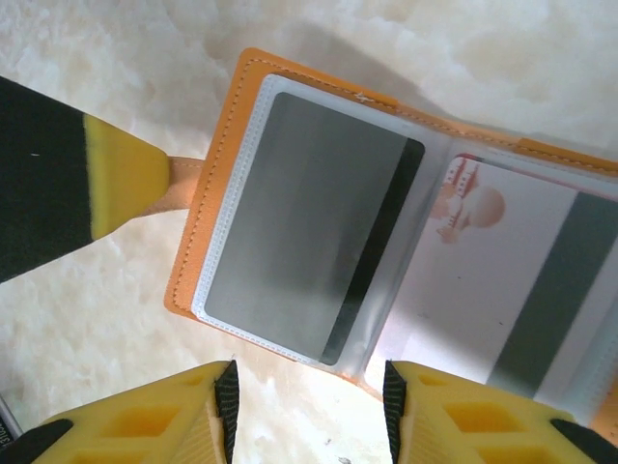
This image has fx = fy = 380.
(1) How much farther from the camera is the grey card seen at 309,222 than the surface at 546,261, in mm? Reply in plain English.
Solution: From the camera, the grey card seen at 309,222 is more distant than the surface at 546,261 by 25 millimetres.
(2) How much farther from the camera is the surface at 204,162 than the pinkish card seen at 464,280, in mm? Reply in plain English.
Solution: From the camera, the surface at 204,162 is more distant than the pinkish card seen at 464,280 by 20 millimetres.
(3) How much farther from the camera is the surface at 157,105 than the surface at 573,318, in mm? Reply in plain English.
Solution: From the camera, the surface at 157,105 is more distant than the surface at 573,318 by 108 millimetres.
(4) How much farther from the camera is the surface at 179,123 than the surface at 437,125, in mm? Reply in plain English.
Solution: From the camera, the surface at 179,123 is more distant than the surface at 437,125 by 74 millimetres.
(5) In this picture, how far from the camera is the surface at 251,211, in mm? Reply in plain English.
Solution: From the viewpoint of this photo, the surface at 251,211 is 136 millimetres away.
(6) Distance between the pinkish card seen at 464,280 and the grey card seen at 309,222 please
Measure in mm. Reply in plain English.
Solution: The pinkish card seen at 464,280 and the grey card seen at 309,222 sit about 54 millimetres from each other.
